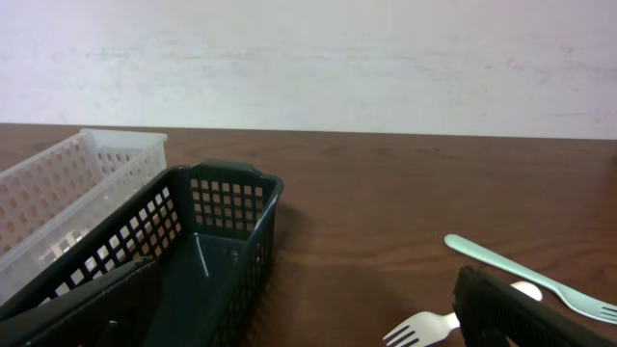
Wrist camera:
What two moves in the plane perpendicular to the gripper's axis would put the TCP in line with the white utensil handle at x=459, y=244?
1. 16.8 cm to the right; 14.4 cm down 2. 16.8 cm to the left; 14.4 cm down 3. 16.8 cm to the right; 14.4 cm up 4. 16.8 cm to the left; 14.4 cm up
1
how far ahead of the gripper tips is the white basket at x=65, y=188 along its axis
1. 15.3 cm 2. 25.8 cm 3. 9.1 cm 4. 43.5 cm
2
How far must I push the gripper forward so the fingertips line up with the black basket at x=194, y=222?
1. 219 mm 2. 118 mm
1
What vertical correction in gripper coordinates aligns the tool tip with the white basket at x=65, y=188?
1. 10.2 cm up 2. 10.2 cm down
2
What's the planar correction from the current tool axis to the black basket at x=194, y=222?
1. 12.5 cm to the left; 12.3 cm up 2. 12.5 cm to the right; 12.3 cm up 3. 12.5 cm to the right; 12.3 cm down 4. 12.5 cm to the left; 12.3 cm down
4
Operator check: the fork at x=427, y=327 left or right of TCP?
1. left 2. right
2
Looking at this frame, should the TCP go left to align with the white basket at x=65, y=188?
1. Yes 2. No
1
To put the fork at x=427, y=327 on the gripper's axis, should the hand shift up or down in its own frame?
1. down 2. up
1
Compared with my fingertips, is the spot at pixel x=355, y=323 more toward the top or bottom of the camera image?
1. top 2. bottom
2
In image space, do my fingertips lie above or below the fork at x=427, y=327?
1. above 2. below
1
